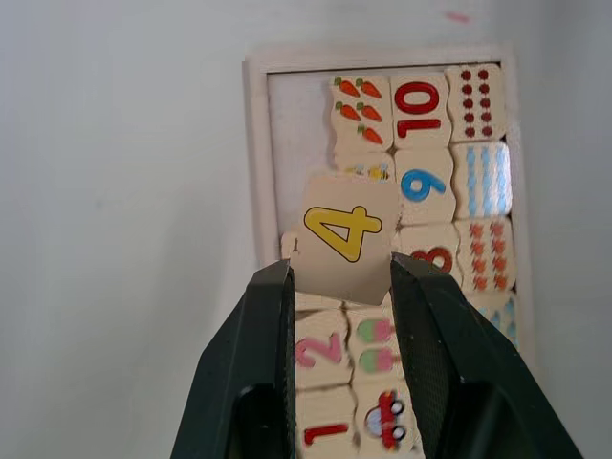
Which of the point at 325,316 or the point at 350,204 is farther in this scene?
the point at 325,316

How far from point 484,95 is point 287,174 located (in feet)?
0.33

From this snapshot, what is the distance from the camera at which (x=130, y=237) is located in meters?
0.17

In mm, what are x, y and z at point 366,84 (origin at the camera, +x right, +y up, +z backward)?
(29, 67, -175)

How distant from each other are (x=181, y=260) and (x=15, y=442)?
11.3cm

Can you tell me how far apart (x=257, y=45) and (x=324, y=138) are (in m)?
0.05

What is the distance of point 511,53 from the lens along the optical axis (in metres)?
0.18

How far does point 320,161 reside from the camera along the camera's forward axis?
175 mm

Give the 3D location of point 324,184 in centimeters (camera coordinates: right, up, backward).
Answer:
(0.5, 1.2, -10.5)

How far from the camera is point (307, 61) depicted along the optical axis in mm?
175

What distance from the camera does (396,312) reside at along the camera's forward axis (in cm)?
9.5

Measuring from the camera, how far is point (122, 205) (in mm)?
172

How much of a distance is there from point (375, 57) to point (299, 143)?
0.06m

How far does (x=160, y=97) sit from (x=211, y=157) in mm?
36

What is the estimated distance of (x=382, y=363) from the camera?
0.18 meters

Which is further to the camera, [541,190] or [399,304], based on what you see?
[541,190]

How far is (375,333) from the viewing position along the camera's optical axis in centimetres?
17.6

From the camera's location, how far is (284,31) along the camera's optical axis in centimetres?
17.5

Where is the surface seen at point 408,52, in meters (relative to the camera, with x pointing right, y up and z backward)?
(0.049, 0.084, -0.178)

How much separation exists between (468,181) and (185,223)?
0.440 feet
